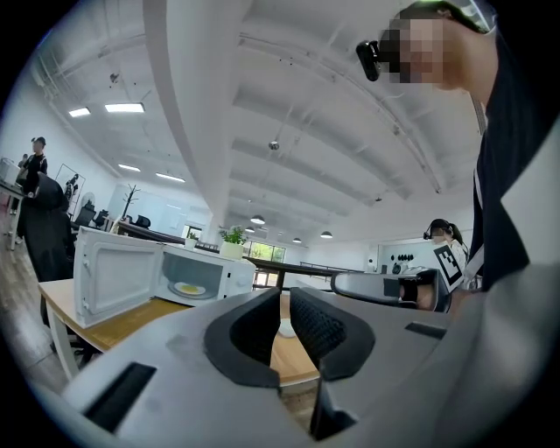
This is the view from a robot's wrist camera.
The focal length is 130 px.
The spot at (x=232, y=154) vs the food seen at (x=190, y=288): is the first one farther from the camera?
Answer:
yes
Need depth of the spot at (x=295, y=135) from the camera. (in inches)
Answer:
It's 100.9 in away.
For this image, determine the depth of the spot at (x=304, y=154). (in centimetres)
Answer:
I'd estimate 309.3 cm.
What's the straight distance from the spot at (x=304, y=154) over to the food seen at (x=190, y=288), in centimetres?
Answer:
Approximately 344.1 cm.
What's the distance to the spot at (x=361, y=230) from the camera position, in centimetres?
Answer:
Somewhere near 521.0 cm.
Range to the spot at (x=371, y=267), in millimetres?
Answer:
Somewhere near 5038 mm.
